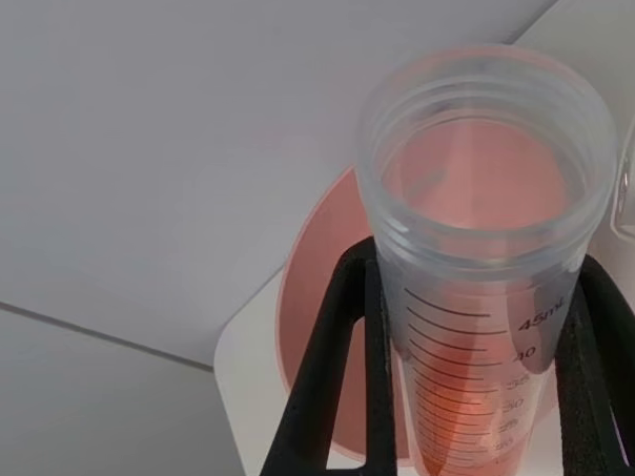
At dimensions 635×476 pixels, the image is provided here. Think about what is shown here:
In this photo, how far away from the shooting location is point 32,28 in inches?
11.93

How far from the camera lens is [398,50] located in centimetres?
36.7

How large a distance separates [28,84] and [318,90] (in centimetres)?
13.5

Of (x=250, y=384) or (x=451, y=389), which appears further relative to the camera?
(x=250, y=384)

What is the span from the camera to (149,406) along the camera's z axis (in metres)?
0.487

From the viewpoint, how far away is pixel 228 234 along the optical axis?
410mm

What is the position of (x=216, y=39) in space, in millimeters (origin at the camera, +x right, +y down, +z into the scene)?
(-45, -92, 331)

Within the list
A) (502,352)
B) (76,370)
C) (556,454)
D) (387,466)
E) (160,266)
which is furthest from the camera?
(76,370)

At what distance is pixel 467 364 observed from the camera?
10.8 cm

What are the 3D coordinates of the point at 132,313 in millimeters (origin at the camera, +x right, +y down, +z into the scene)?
(-109, 46, 424)

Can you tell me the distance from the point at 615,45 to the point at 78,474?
0.458 meters

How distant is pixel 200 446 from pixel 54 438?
4.50 inches

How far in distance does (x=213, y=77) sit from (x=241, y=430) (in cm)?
20.8

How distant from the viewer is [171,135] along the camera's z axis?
0.356 m

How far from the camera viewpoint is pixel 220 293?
1.442 feet

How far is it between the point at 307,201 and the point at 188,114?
0.308 feet

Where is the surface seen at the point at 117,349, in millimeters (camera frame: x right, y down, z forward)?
(-123, 71, 440)

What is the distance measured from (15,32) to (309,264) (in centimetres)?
15.6

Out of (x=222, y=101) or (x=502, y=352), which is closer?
(x=502, y=352)

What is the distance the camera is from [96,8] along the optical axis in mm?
305

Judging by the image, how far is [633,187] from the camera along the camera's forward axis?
0.651 feet

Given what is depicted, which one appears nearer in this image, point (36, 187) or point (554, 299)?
point (554, 299)

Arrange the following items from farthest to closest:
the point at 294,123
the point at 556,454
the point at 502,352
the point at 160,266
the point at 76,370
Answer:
the point at 76,370 → the point at 160,266 → the point at 294,123 → the point at 556,454 → the point at 502,352
